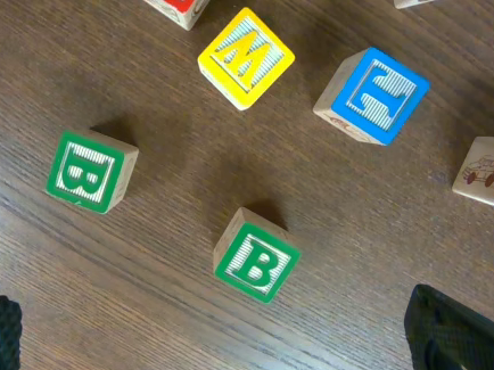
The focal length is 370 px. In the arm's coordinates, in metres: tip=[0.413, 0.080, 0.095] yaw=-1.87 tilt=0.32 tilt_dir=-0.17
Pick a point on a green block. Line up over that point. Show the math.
Green block: at (258, 260)
Where the gripper would land: (209, 222)
Error right in the picture ≈ 0.024 m
Error up in the picture ≈ -0.009 m
Picture right, in the arm's axes = (cos(yaw), sin(yaw)) = (cos(-1.87), sin(-1.87)) = (-0.295, -0.956)
Picture up, in the arm's axes = (-sin(yaw), cos(yaw)) = (0.956, -0.295)
Move = error right * picture right + error up * picture up = 0.024 * (-0.295, -0.956) + (-0.009) * (0.956, -0.295) = (-0.016, -0.020) m
Goal = tip + move = (0.413, 0.080) + (-0.016, -0.020) = (0.397, 0.060) m
Distance to move = sqrt((-0.016)^2 + (-0.020)^2) = 0.026 m
Lined up already (within 0.02 m)? 0.026 >= 0.02, so no
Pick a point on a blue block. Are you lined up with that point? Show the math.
Blue block: at (381, 93)
Where the gripper would land: (209, 222)
Error right in the picture ≈ 0.072 m
Error up in the picture ≈ 0.064 m
Picture right, in the arm's axes = (cos(yaw), sin(yaw)) = (cos(-1.87), sin(-1.87)) = (-0.295, -0.956)
Picture up, in the arm's axes = (-sin(yaw), cos(yaw)) = (0.956, -0.295)
Move = error right * picture right + error up * picture up = 0.072 * (-0.295, -0.956) + 0.064 * (0.956, -0.295) = (0.040, -0.088) m
Goal = tip + move = (0.413, 0.080) + (0.040, -0.088) = (0.453, -0.008) m
Distance to move = sqrt(0.040^2 + (-0.088)^2) = 0.097 m
Lined up (within 0.02 m)? 0.097 >= 0.02, so no
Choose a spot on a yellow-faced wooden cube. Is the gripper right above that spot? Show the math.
Yellow-faced wooden cube: at (245, 58)
Where the gripper would land: (209, 222)
Error right in the picture ≈ 0.015 m
Error up in the picture ≈ 0.078 m
Picture right, in the arm's axes = (cos(yaw), sin(yaw)) = (cos(-1.87), sin(-1.87)) = (-0.295, -0.956)
Picture up, in the arm's axes = (-sin(yaw), cos(yaw)) = (0.956, -0.295)
Move = error right * picture right + error up * picture up = 0.015 * (-0.295, -0.956) + 0.078 * (0.956, -0.295) = (0.070, -0.037) m
Goal = tip + move = (0.413, 0.080) + (0.070, -0.037) = (0.483, 0.043) m
Distance to move = sqrt(0.070^2 + (-0.037)^2) = 0.079 m
Lined up (within 0.02 m)? 0.079 >= 0.02, so no
